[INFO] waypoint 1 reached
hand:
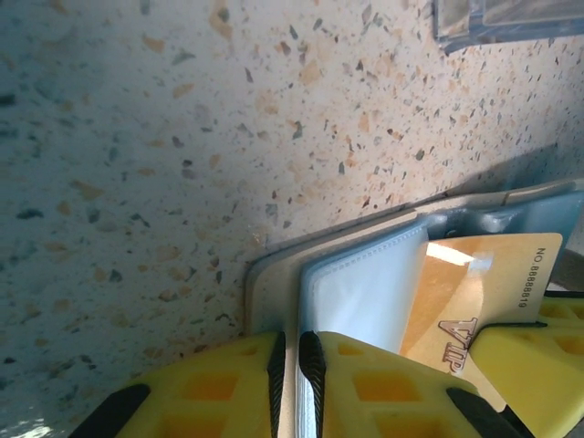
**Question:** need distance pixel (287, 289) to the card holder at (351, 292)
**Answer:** 0.022 meters

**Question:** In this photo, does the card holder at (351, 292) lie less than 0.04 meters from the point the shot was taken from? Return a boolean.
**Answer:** false

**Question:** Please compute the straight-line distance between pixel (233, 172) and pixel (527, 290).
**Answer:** 0.118 meters

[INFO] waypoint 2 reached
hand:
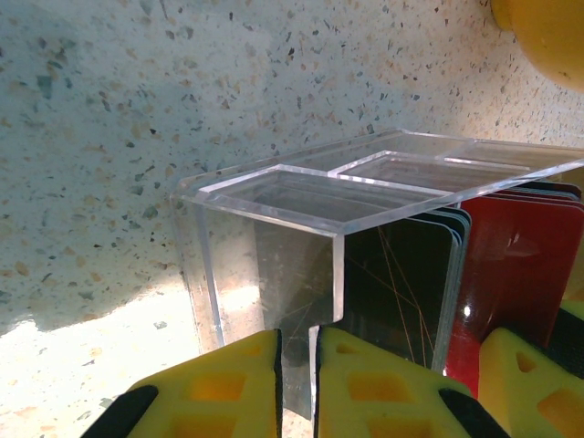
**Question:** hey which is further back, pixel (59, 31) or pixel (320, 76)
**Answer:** pixel (320, 76)

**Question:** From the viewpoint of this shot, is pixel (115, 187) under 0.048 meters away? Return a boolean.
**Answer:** false

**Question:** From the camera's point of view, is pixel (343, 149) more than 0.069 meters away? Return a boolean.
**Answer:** true

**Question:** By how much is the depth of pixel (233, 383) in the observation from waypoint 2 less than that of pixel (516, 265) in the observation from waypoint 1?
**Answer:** 0.053 meters

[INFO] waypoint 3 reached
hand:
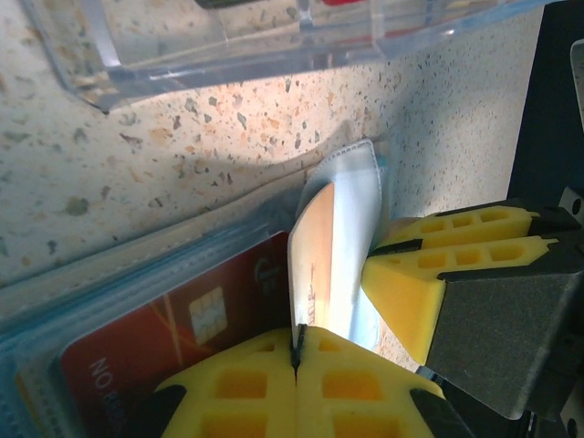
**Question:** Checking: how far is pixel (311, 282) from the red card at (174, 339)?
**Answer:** 0.043 meters

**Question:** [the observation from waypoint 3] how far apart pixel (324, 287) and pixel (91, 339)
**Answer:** 0.075 meters

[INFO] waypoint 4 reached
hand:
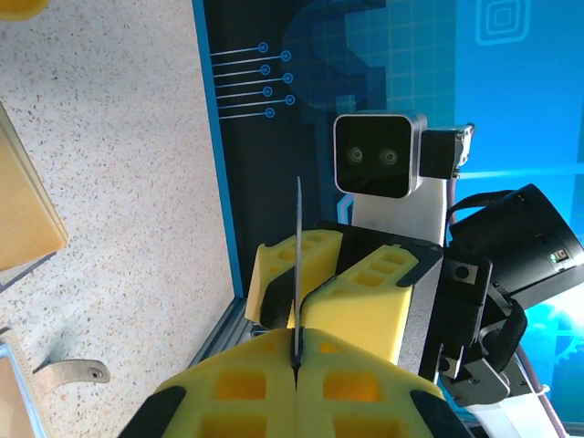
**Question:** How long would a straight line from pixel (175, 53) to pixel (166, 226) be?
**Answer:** 0.243 meters

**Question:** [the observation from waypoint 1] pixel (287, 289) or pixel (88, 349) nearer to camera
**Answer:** pixel (88, 349)

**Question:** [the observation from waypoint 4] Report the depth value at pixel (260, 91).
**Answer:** 0.635 meters

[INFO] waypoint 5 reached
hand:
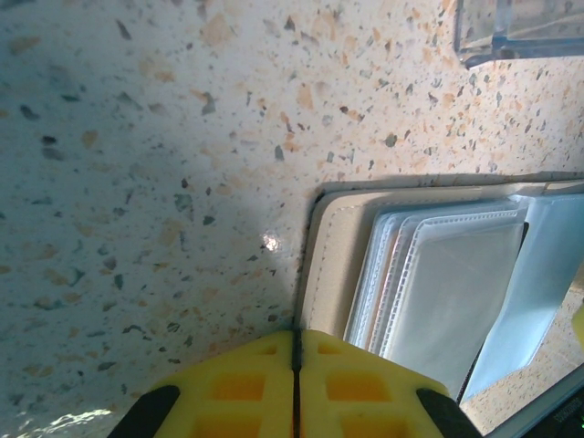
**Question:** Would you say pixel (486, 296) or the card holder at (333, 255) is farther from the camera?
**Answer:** pixel (486, 296)

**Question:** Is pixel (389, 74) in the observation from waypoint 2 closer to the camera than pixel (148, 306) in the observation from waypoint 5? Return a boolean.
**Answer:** false

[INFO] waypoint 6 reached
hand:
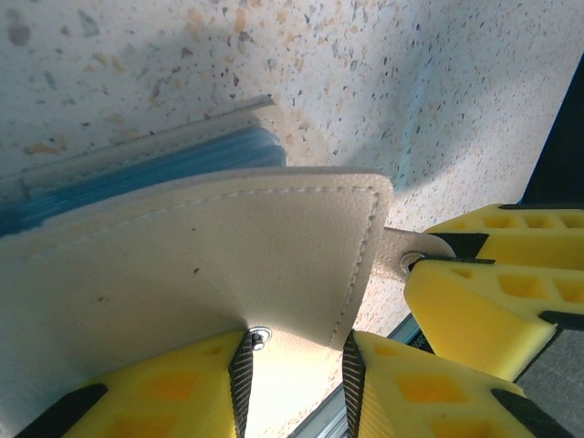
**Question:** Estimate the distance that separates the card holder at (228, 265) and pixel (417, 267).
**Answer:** 0.068 meters

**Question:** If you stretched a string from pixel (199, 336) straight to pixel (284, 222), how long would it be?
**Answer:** 0.033 meters

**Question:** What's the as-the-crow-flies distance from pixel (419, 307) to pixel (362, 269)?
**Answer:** 0.045 meters

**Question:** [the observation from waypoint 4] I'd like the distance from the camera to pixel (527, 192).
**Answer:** 0.221 meters

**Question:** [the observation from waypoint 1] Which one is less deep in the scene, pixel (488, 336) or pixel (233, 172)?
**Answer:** pixel (233, 172)

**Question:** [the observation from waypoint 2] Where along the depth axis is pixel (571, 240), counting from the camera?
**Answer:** 0.087 meters

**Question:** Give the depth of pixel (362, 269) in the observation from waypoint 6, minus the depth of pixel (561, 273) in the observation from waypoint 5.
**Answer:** -0.086 meters

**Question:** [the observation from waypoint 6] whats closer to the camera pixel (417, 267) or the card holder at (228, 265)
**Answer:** the card holder at (228, 265)

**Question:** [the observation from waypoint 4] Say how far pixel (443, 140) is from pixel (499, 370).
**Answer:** 0.174 meters

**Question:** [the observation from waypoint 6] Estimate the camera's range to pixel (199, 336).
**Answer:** 0.077 meters

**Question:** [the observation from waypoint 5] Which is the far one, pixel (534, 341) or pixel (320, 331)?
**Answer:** pixel (534, 341)

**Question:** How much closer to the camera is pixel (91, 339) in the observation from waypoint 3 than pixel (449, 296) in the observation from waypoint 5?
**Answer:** 0.042 meters

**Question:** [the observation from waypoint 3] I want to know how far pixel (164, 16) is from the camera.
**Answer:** 0.067 meters

